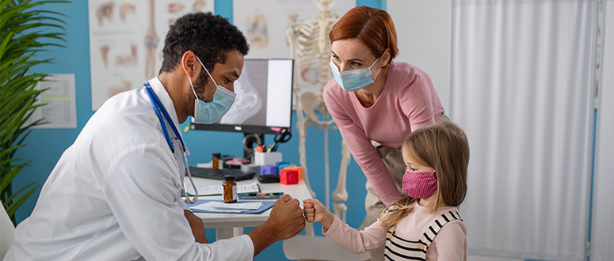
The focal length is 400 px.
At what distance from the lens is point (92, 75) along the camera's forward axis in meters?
3.04

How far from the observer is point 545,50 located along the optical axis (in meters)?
2.69

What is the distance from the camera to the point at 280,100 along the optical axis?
2.20m

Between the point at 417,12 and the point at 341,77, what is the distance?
1.58 metres

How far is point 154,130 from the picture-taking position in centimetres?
102

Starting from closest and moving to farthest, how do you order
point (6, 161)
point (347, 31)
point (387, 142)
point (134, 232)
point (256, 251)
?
point (134, 232), point (256, 251), point (347, 31), point (387, 142), point (6, 161)

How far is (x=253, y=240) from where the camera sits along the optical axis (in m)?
1.18

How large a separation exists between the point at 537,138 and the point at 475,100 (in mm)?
479

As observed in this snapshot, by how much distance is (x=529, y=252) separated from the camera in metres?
2.87

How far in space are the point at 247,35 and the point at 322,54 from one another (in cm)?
63

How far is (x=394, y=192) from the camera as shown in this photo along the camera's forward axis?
1803 mm

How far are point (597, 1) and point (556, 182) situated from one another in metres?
1.20

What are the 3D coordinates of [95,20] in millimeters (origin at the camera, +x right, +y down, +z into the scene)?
(-1580, -825, 3020)

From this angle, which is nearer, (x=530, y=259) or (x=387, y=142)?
(x=387, y=142)

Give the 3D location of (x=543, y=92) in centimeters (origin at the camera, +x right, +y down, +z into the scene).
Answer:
(158, -25, 270)

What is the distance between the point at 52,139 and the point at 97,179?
2.61m

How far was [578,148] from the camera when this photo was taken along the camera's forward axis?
269cm

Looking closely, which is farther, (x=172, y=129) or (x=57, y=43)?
(x=57, y=43)

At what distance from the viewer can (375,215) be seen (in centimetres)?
200

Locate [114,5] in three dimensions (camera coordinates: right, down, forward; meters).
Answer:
(-1.43, -0.93, 3.01)

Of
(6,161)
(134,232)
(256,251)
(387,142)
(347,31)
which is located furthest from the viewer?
(6,161)

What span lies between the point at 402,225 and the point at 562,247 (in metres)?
2.09

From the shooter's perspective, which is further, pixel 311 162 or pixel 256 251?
pixel 311 162
